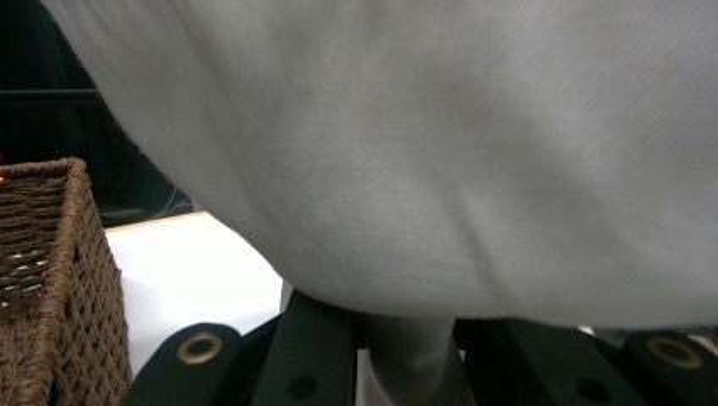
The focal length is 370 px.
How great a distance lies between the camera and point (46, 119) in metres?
1.26

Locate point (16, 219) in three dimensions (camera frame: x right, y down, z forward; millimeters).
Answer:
(-286, 13, 304)

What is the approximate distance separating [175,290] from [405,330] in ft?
1.13

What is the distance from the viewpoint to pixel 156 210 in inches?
72.25

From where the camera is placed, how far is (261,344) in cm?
6.9

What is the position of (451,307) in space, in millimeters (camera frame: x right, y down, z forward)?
(15, 17, 61)

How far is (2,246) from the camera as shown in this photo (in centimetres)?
30.5

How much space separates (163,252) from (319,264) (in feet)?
1.34

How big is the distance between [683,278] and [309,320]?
5.8 centimetres

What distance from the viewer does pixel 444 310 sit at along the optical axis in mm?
62

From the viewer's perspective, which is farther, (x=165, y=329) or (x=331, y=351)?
(x=165, y=329)

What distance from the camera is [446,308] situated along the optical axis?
61 millimetres

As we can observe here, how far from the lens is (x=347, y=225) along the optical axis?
0.191ft

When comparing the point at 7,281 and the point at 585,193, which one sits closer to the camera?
the point at 585,193

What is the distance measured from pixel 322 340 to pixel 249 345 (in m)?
0.01

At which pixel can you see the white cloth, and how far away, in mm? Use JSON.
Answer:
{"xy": [424, 144], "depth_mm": 52}

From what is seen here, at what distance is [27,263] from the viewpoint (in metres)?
0.32

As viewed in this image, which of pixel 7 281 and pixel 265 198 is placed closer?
pixel 265 198
